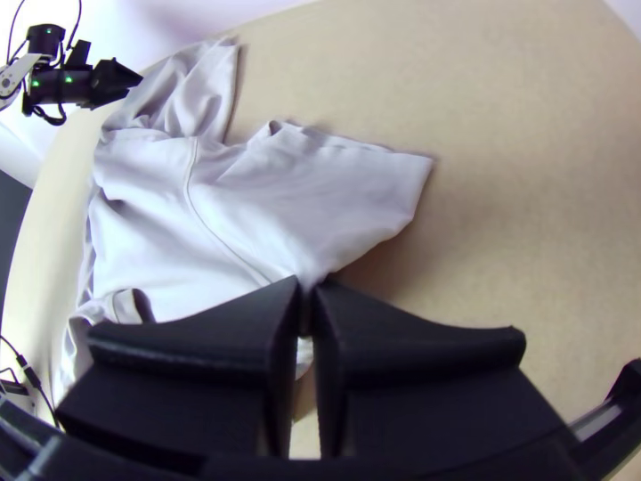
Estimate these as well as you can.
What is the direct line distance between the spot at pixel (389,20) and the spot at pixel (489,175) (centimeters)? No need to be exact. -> About 23 cm
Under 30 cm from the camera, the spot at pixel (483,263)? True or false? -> True
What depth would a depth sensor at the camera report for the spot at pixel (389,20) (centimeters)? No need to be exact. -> About 28 cm
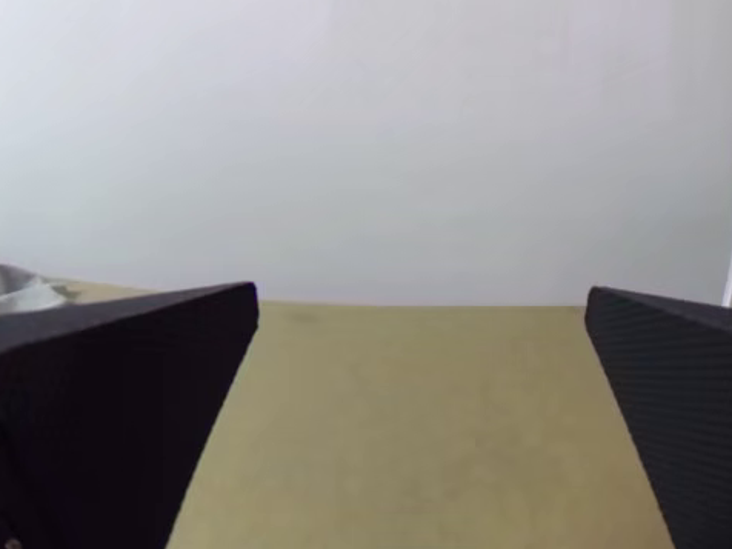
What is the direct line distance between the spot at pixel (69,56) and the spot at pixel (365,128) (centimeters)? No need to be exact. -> About 37 cm
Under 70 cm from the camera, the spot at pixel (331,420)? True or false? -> True
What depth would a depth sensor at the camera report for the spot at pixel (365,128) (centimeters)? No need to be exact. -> About 56 cm
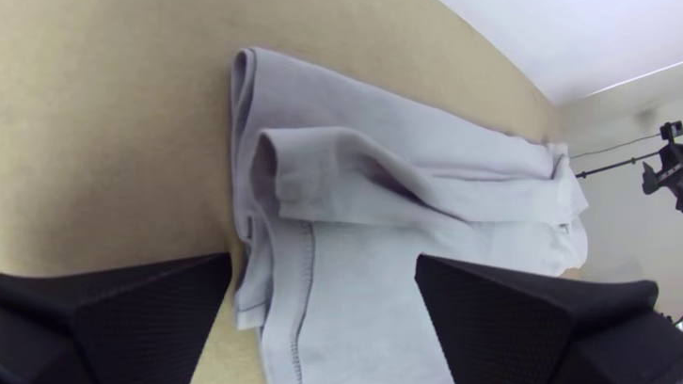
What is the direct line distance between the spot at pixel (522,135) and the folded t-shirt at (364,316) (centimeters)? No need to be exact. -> About 38 cm
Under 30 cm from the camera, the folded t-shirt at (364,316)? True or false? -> True
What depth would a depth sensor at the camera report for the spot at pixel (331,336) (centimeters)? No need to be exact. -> About 12 cm
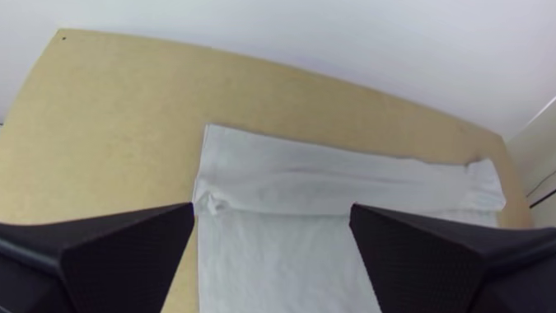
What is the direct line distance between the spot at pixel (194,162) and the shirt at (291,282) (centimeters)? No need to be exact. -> About 17 cm
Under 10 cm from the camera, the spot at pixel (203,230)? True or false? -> False
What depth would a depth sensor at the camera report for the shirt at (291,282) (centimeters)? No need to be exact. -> About 29 cm
